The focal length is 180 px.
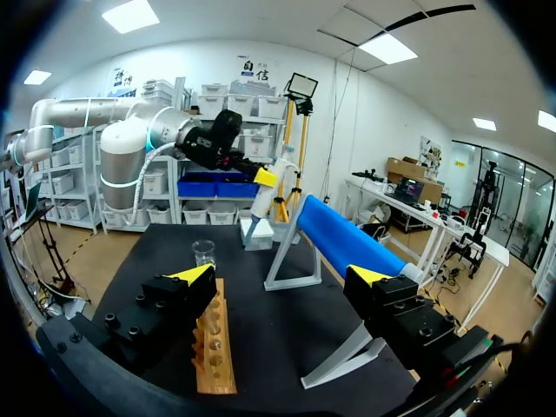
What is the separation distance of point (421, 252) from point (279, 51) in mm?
3486

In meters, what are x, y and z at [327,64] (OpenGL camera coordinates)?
(0.694, 2.071, -2.118)

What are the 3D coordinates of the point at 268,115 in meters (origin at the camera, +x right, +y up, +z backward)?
(-0.131, 0.889, -1.732)

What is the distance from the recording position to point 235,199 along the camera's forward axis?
186.2 cm

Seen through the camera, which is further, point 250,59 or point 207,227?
point 250,59

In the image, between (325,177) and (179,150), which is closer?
(179,150)

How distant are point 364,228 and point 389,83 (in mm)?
2895

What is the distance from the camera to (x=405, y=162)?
2.628 meters

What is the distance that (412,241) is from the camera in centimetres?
234.3

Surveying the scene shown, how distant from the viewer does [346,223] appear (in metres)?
0.261

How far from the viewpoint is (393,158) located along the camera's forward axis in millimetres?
2672

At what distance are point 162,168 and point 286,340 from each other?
2202 millimetres

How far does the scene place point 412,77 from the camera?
1.839 metres

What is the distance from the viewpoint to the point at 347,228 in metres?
0.252

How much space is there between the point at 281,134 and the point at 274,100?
54.0cm

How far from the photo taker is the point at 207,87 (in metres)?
1.530

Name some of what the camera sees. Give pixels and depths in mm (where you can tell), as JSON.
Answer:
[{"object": "blue pipette stand", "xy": [347, 239], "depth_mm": 242}, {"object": "glass beaker", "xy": [204, 252]}]

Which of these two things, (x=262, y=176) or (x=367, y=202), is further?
(x=367, y=202)
